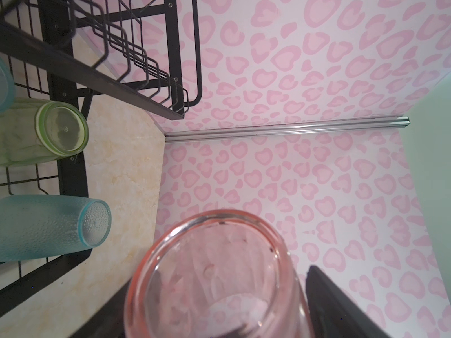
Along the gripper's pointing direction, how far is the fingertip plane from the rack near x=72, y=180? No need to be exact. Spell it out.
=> Twenty-one centimetres.
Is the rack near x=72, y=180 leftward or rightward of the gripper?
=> Left.
